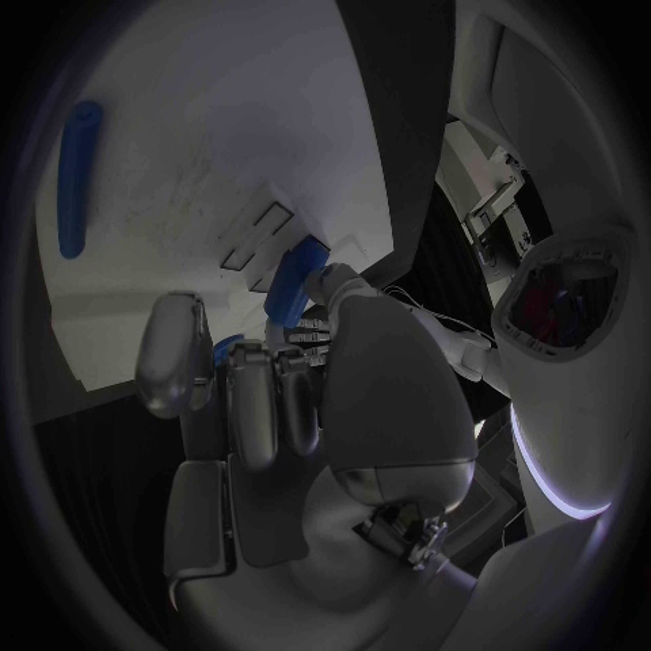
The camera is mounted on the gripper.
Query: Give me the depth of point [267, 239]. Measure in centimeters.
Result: Approximately 11.8 centimeters
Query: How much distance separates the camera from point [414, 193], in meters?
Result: Approximately 0.173 meters
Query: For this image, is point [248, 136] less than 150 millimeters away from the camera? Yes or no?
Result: Yes
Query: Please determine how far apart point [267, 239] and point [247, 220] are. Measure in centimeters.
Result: Approximately 2.0 centimeters
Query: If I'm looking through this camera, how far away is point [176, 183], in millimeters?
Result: Approximately 61 millimeters
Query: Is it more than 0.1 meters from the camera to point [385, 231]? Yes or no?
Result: Yes
